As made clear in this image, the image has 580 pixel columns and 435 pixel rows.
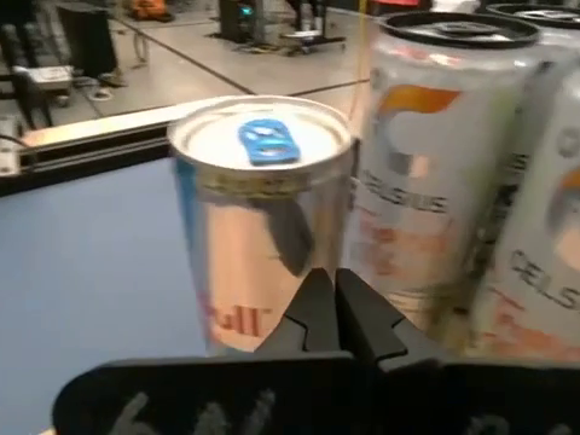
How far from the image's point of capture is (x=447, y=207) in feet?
0.49

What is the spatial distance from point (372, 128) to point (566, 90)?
0.07 metres

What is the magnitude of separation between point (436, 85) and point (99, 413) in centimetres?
12.9

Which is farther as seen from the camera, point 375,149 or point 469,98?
point 375,149

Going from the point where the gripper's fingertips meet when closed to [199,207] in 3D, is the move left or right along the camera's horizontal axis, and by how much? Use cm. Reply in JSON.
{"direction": "left", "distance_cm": 3.7}

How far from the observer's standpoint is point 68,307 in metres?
0.28

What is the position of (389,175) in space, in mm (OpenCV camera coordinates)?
(39, -16, 153)

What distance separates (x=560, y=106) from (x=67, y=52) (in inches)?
145.96

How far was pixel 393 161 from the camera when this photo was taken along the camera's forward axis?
0.15m

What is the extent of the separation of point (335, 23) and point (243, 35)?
1.05 meters

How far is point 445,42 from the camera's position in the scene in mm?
124

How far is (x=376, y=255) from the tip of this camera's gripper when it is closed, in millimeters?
73

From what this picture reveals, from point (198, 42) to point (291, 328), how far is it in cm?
446.4

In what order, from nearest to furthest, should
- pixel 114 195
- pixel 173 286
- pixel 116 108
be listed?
pixel 173 286
pixel 114 195
pixel 116 108

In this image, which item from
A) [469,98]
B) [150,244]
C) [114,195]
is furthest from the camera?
[114,195]

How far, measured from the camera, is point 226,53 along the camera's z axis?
3.85 m

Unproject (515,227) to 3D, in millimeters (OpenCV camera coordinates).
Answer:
(71, 3, 122)

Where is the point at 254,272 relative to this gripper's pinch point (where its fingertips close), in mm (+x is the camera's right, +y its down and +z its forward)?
(-22, -3, 3)

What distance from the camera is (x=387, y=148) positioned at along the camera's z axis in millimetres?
148

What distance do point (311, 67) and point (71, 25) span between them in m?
1.92

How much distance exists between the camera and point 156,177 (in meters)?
0.45

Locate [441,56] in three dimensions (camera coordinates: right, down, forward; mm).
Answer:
(49, -52, 125)

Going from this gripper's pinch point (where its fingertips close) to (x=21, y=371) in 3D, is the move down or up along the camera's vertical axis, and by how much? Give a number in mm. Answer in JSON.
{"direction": "down", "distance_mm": 76}

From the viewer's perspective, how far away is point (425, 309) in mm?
182

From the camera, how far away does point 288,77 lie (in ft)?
10.88

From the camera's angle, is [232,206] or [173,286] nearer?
[232,206]

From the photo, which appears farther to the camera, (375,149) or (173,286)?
(173,286)
